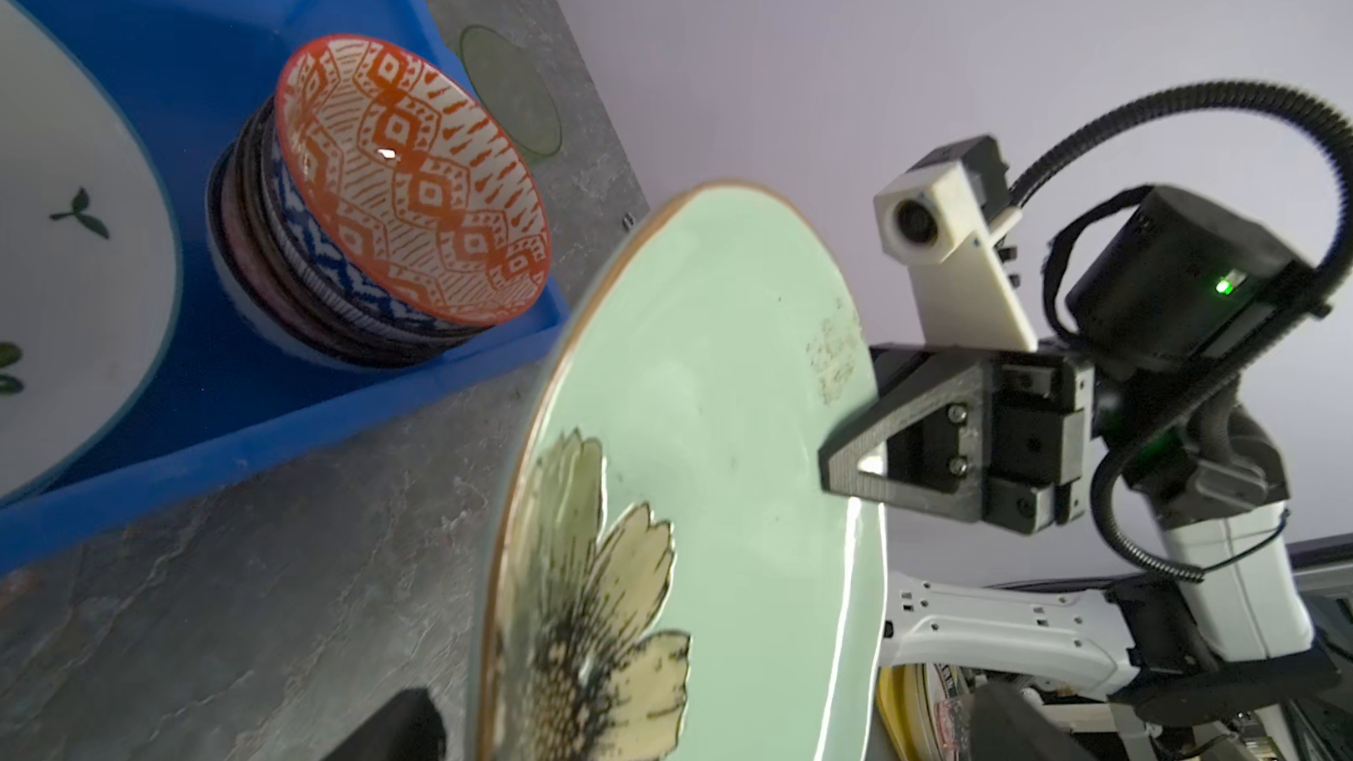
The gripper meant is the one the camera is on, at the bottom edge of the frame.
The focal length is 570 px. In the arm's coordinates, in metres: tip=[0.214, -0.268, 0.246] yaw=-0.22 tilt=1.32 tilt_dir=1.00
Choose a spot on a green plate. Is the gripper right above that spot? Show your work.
Green plate: pixel (679, 636)
Spot straight below the gripper: (574, 745)
Offset right in the picture: about 0.032 m
Offset up in the picture: about 0.028 m
Picture right, in the arm's axes = (cos(yaw), sin(yaw)) = (cos(-0.22), sin(-0.22)) = (0.976, -0.218)
Picture up, in the arm's axes = (-sin(yaw), cos(yaw)) = (0.218, 0.976)
Move = offset right * picture right + offset up * picture up = 0.032 * (0.976, -0.218) + 0.028 * (0.218, 0.976) = (0.037, 0.020) m
New position = tip + move = (0.214, -0.268) + (0.037, 0.020) = (0.251, -0.248) m
Distance to move = sqrt(0.037^2 + 0.020^2) = 0.042 m
Lined up (within 0.02 m)? 0.042 >= 0.02, so no
